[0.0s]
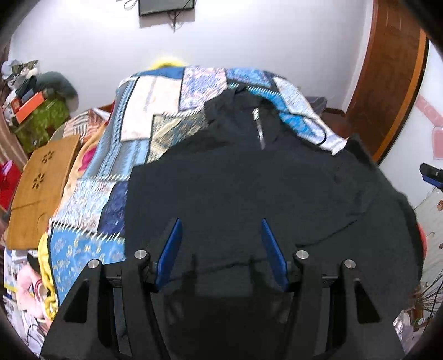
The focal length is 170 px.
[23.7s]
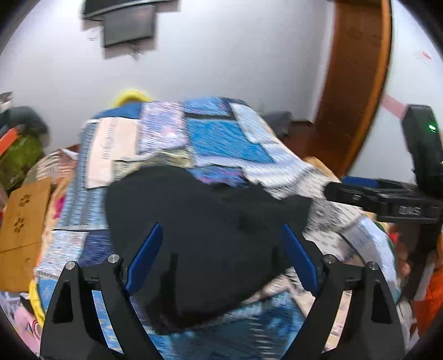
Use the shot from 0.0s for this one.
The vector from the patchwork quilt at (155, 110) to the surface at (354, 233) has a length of 55.1cm.
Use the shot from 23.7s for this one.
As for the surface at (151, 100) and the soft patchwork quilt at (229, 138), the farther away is the surface at (151, 100).
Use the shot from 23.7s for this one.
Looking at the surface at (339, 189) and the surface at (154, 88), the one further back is the surface at (154, 88).
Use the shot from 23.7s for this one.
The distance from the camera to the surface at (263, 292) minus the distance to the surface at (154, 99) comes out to -101.1cm.
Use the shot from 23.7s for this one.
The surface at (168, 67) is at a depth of 107.5cm.
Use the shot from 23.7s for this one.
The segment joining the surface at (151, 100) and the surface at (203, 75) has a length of 48.2cm.
